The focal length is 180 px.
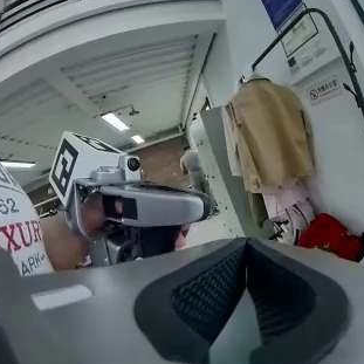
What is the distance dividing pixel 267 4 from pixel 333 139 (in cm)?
107.2

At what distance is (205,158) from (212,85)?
1.170 m

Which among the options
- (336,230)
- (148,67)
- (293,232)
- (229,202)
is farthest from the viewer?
(148,67)

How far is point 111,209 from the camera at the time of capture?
0.694ft

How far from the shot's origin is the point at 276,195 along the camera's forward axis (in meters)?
1.172

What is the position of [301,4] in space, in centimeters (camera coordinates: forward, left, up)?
(52.2, -55.9, 99.0)

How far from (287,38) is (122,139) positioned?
6058mm

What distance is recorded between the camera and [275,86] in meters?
0.966

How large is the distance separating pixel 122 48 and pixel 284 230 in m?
2.311

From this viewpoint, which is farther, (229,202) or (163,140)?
(163,140)

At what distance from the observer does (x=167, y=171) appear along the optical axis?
6.995 m

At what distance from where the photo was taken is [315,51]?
0.599m

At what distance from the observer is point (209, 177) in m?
2.537

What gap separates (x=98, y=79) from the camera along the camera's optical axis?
246.7 cm

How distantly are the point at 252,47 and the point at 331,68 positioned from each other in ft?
2.667

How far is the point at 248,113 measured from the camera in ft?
3.171

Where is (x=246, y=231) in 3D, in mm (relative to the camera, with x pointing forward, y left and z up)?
(2038, -735, -614)

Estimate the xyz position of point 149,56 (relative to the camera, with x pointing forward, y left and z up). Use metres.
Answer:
(2.260, 0.584, 1.711)

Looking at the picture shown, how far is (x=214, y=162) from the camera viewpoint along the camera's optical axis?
205.8 centimetres

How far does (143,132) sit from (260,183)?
6127 millimetres

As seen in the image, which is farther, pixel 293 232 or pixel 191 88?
pixel 191 88

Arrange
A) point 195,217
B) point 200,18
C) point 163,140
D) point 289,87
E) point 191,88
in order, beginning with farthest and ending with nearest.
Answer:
point 163,140
point 191,88
point 200,18
point 289,87
point 195,217

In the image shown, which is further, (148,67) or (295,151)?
(148,67)
